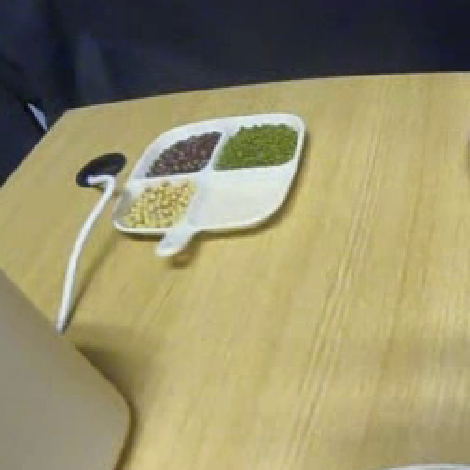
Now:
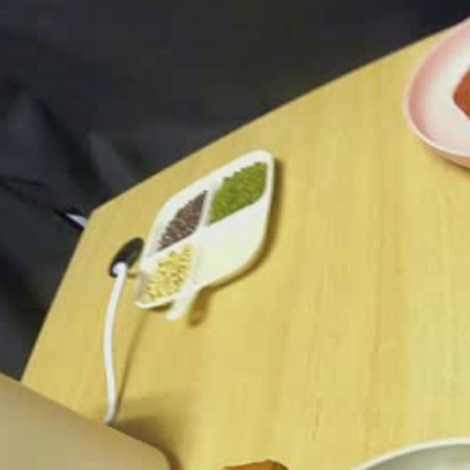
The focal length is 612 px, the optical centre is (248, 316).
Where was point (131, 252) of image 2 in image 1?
[108, 166]
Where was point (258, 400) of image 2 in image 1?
[245, 367]
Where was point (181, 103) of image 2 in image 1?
[204, 37]
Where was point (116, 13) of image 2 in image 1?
out of view
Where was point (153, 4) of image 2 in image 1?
out of view
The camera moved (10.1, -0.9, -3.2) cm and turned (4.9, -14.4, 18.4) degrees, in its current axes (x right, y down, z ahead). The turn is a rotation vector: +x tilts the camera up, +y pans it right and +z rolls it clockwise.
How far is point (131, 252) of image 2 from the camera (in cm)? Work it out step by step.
Same point in image 1: (108, 166)
Lens distortion: too large to triangulate
Depth ≈ 68.4 cm
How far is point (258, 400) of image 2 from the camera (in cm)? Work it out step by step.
Same point in image 1: (245, 367)
Lens distortion: too large to triangulate
Depth ≈ 40.7 cm
